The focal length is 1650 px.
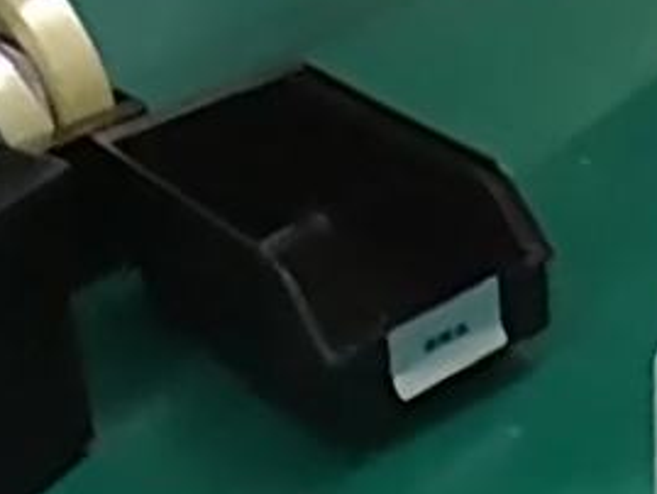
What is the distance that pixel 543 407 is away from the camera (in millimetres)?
588

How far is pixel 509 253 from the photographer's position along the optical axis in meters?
0.592

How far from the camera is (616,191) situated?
692mm

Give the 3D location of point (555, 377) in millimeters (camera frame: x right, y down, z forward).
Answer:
(83, 48, 602)

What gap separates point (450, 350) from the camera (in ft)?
1.923

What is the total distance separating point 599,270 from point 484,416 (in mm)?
89

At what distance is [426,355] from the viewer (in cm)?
58.1

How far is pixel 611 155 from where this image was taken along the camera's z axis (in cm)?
71.7

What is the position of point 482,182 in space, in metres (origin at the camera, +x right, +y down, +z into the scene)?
(0.055, -0.023, 0.594)

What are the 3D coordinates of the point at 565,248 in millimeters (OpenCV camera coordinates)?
(94, 1, 657)

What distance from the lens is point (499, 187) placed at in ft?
1.962

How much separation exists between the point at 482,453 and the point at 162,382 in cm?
12.5

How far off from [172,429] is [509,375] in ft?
0.410

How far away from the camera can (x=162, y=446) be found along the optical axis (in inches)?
23.43

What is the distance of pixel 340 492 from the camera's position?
1.855ft
